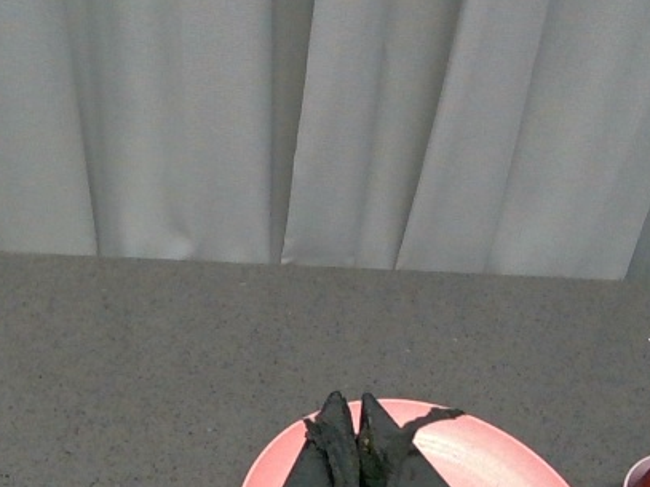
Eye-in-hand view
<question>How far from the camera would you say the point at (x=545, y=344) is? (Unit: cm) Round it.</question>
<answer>approximately 62 cm</answer>
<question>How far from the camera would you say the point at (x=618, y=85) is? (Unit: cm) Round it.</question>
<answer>approximately 63 cm</answer>
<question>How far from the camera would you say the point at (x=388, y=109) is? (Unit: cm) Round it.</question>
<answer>approximately 63 cm</answer>
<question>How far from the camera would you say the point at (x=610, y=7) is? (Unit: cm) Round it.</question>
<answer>approximately 60 cm</answer>
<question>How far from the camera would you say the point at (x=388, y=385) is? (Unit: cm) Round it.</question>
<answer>approximately 54 cm</answer>
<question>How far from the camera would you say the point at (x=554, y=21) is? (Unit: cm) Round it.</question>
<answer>approximately 61 cm</answer>
